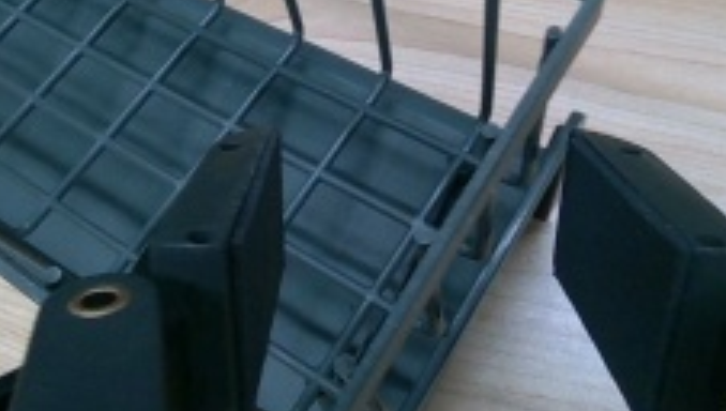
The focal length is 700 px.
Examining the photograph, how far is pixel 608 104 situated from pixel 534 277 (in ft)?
0.201

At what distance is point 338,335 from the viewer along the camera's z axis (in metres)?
0.185

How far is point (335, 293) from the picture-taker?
0.189 metres

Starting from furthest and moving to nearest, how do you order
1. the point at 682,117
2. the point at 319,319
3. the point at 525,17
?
the point at 525,17, the point at 682,117, the point at 319,319

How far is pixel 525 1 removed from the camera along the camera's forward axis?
0.765ft

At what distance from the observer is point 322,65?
0.708ft

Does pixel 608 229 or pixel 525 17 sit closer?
pixel 608 229

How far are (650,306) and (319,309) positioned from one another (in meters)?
0.118

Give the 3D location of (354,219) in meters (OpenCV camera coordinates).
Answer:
(-0.002, 0.004, 0.194)

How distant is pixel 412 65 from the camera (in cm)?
22.9

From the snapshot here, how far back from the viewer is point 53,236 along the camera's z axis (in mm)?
208

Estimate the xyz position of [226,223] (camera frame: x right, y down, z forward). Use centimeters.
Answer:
(-1.5, 0.2, 7.9)

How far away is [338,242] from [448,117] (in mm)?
50

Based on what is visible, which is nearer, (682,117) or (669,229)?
(669,229)

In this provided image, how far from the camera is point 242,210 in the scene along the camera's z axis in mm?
83

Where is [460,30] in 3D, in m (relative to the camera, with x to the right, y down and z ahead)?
(0.033, -0.059, 0.232)

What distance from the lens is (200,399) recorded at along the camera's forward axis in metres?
0.079

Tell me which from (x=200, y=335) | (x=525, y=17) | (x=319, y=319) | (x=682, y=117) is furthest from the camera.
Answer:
(x=525, y=17)

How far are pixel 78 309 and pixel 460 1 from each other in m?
0.195

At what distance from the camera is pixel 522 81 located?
22.0cm

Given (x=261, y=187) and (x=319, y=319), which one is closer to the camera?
(x=261, y=187)

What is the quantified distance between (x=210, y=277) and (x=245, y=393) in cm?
1.5
